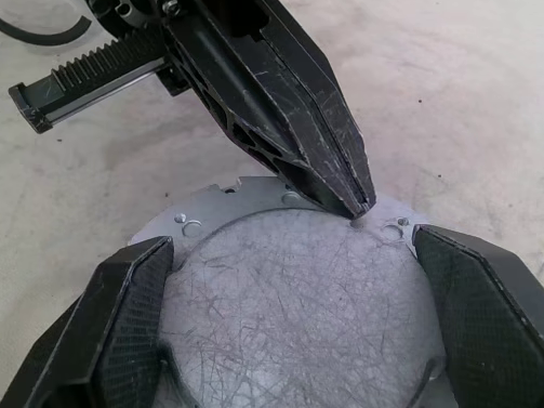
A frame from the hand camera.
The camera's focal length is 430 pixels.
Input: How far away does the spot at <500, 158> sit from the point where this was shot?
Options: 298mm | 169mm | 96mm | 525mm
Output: 169mm
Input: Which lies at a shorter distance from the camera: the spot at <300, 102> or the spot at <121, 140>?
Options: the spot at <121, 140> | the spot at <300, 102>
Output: the spot at <300, 102>
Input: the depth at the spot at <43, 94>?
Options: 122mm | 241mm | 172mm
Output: 122mm
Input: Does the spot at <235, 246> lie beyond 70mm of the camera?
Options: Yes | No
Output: Yes
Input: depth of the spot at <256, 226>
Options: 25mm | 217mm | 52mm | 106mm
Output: 106mm
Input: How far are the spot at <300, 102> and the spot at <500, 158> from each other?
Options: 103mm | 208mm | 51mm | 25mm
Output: 103mm
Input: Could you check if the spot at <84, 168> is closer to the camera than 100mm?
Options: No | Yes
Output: No
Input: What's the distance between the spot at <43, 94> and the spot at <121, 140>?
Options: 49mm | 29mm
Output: 49mm
